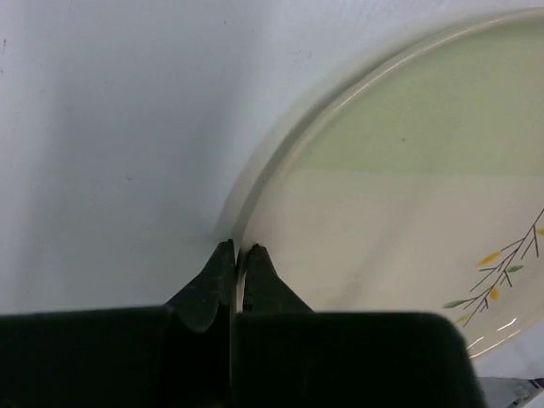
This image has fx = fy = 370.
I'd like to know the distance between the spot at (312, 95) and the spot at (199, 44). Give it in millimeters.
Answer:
About 40 mm.
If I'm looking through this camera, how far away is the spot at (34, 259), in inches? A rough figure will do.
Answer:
Maybe 5 in.
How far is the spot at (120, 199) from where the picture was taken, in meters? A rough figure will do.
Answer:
It's 0.13 m away.
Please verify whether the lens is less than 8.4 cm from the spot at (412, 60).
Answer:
No.
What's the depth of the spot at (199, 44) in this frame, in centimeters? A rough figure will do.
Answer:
11 cm from the camera.
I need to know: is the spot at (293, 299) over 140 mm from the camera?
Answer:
No.
